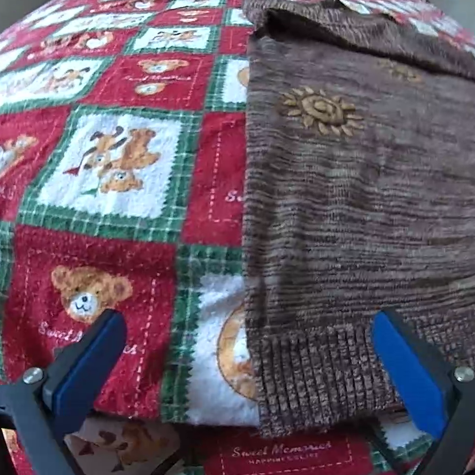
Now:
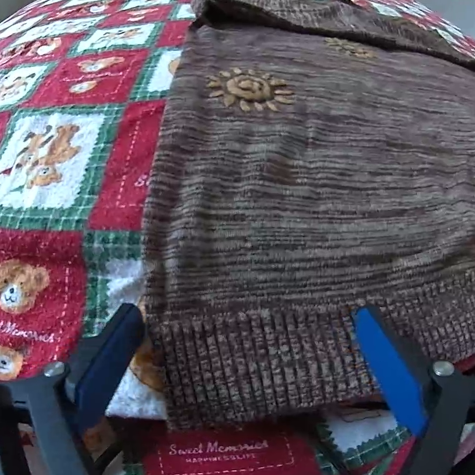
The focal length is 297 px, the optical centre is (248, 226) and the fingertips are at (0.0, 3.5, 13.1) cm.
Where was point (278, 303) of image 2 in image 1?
[359, 318]
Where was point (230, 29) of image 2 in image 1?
[288, 41]
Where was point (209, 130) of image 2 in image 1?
[293, 150]
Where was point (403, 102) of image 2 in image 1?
[451, 132]
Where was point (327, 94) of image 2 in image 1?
[391, 121]
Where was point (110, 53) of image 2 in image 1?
[171, 55]
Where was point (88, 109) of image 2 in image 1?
[162, 114]
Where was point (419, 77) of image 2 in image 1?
[462, 105]
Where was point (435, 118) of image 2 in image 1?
out of view
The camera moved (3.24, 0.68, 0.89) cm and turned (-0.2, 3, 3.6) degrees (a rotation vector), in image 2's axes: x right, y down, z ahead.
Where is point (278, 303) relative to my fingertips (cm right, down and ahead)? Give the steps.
Match in image 1: (359, 318)
Lens distortion: too large to triangulate
Estimated depth ≈ 10.5 cm
Right of the camera = (x - centre x) · depth / focal length = (278 - 248) · 10.5 / 297 = 1.1 cm
Down from the camera = (y - centre y) · depth / focal length = (303 - 226) · 10.5 / 297 = 2.7 cm
Offset = (right, down, depth) - fingertips = (1.1, 2.7, 10.5) - (0.0, 3.5, 13.1) = (1.1, -0.8, -2.6) cm
Is that point where the fingertips would close? maybe
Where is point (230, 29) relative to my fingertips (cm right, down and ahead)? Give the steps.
Match in image 1: (288, 41)
Lens distortion: too large to triangulate
Estimated depth ≈ 23.3 cm
Right of the camera ≈ -1.6 cm
Down from the camera ≈ -18.4 cm
Offset = (right, down, depth) - fingertips = (-1.6, -18.4, 23.3) - (0.0, 3.5, 13.1) = (-1.6, -21.9, 10.2) cm
Is that point where the fingertips would close? no
